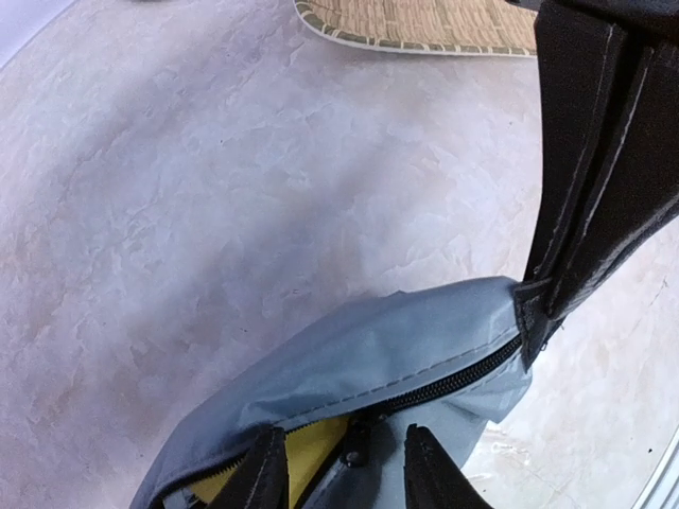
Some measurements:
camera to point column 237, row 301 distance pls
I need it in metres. ~0.209 metres
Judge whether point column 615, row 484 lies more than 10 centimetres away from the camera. yes
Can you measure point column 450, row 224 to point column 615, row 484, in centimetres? ~23.9 centimetres
